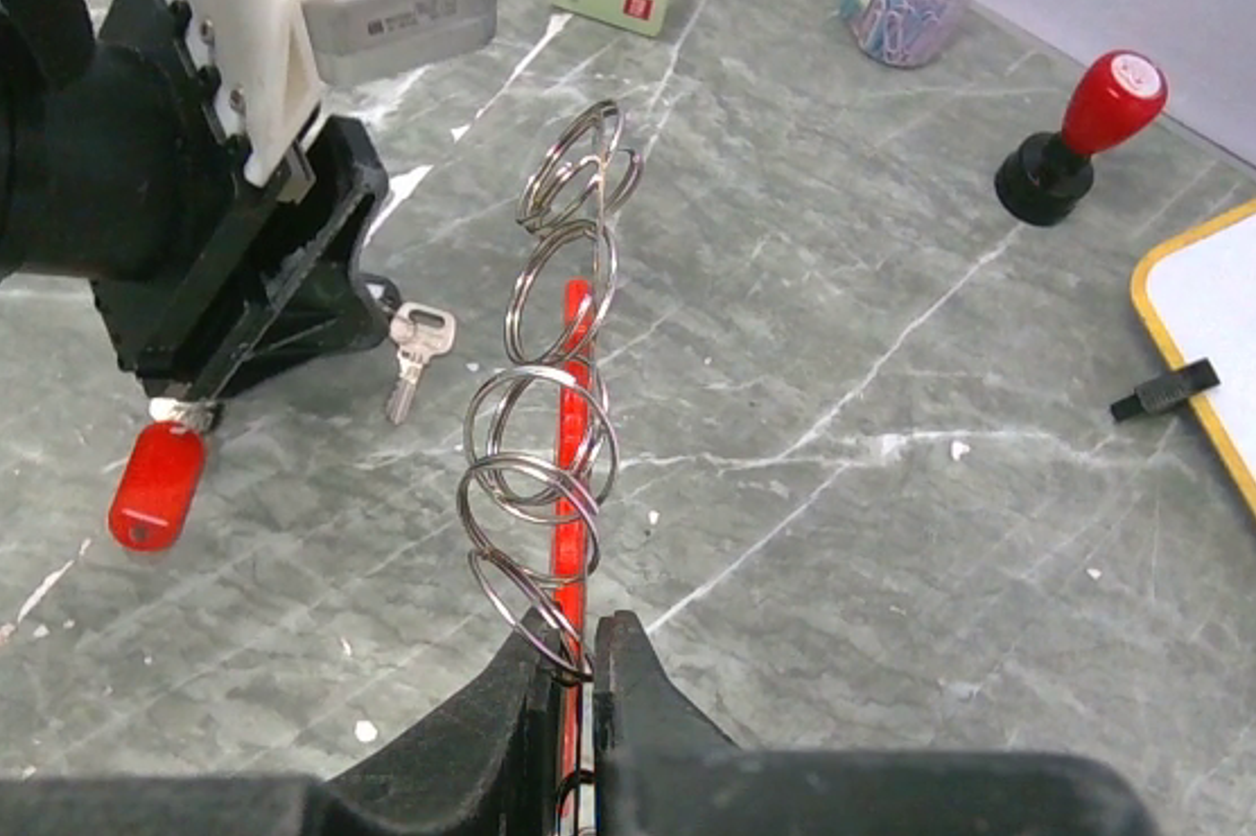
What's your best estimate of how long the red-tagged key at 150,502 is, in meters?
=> 0.048 m
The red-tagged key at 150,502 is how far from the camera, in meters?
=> 0.302 m
